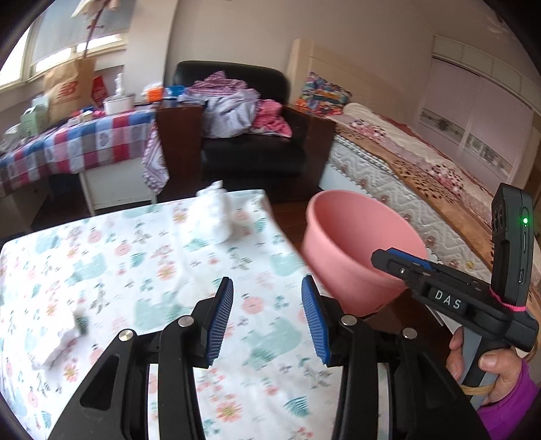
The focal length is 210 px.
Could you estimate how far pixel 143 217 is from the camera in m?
0.267

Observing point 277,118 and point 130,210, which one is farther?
point 277,118

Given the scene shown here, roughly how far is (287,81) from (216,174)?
1.066 m

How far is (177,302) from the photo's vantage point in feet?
0.648

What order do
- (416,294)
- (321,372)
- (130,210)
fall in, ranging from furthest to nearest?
(130,210)
(321,372)
(416,294)

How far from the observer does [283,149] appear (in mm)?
1033

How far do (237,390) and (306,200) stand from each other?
1262 millimetres

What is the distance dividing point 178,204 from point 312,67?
1.632 metres

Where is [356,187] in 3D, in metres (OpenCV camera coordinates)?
(0.476, -0.233, 1.057)

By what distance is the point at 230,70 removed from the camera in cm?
105.0

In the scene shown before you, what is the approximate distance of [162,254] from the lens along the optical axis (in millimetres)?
239

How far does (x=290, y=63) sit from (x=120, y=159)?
1.396 m

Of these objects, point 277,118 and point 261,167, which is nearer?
point 261,167

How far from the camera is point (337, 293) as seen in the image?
27.6cm

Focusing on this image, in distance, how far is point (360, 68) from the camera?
4.592 feet

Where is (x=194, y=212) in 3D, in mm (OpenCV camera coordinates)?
(-94, -22, 252)

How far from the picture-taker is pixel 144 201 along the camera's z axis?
2.977ft

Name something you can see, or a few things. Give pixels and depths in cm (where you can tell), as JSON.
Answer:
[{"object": "black armchair", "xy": [250, 135], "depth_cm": 101.1}, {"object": "checked-cloth table", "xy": [78, 141]}, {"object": "pink bin", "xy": [355, 257]}, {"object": "floral-cloth table", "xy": [135, 257], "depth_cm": 22.4}, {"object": "dark wooden cabinet", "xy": [179, 135], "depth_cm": 73.2}, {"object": "crumpled white tissue", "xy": [213, 217], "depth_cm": 24.7}]
